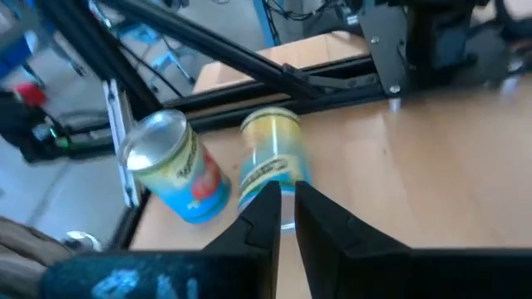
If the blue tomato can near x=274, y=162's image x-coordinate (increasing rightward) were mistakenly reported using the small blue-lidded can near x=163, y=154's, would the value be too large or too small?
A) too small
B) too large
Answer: A
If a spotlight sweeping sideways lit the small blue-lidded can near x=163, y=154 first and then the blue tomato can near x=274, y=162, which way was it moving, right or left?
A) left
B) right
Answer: B
